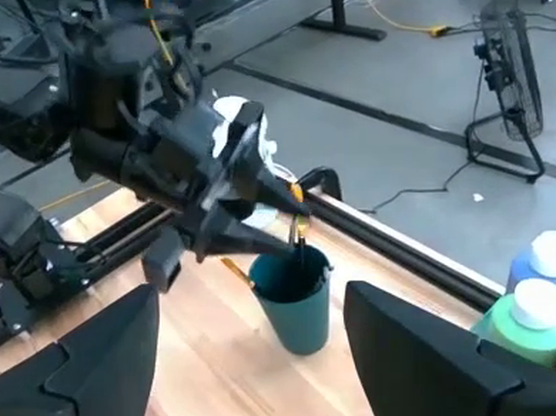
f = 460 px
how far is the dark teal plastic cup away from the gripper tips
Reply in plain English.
About 398 mm from the dark teal plastic cup.
